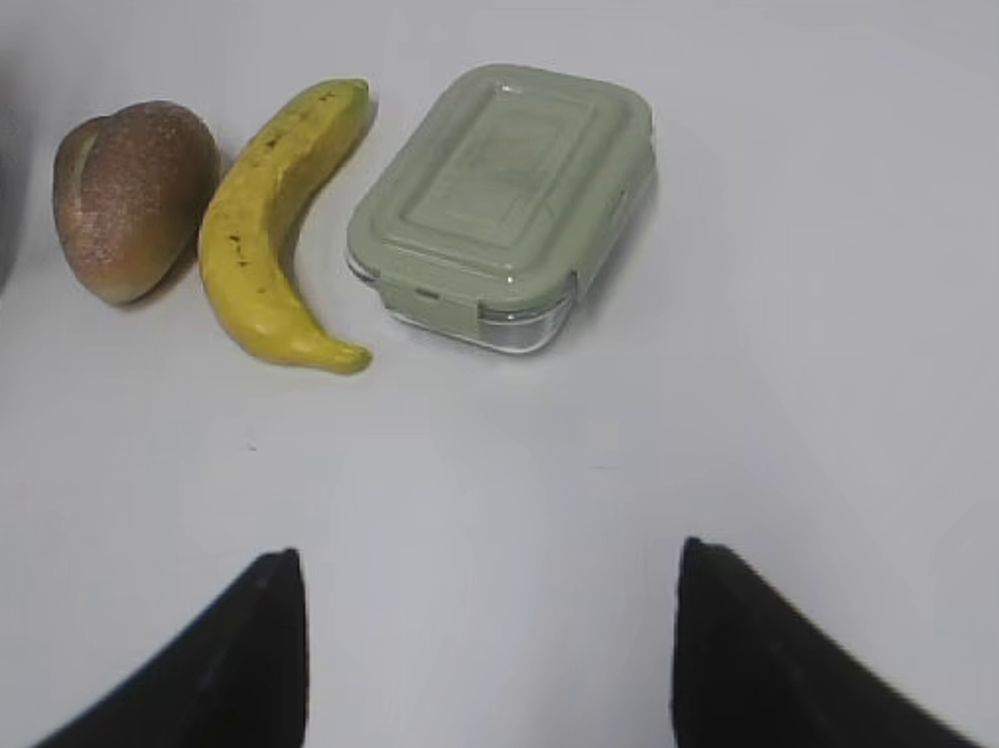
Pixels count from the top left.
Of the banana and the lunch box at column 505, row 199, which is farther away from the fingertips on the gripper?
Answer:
the banana
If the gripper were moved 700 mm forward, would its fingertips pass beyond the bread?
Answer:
yes
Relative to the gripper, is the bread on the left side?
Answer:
yes
